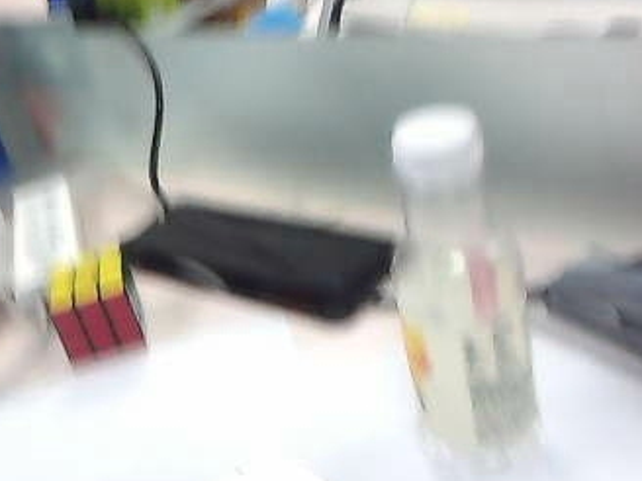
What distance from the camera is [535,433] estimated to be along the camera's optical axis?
511 mm

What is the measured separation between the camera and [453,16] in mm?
730

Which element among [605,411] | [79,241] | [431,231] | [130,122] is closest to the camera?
[431,231]

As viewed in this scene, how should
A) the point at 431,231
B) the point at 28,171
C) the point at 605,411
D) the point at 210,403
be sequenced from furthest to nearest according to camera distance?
the point at 28,171 → the point at 210,403 → the point at 605,411 → the point at 431,231

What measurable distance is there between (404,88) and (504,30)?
0.310ft

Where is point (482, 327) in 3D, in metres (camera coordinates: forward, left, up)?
(0.447, -0.078, -0.042)

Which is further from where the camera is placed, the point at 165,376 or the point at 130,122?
the point at 130,122

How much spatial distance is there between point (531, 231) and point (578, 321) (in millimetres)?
120

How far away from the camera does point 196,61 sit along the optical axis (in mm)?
769

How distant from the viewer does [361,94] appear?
69.5 cm

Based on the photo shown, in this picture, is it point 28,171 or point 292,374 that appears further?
point 28,171

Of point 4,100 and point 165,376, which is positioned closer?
point 165,376

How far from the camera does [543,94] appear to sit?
605 mm

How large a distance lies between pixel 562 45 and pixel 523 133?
0.251 feet

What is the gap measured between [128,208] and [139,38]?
0.168 meters

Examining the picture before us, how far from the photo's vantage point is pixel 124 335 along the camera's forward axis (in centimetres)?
64.7

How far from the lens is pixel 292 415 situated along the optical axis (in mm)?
565

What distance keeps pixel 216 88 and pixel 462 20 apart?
0.717ft

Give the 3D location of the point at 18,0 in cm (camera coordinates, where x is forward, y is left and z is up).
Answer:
(151.9, 53.7, 42.6)

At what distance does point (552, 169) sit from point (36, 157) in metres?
0.600

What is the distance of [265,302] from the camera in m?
0.673

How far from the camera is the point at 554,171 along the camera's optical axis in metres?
0.639

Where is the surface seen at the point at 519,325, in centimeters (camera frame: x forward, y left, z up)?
(46.3, -9.9, -4.2)
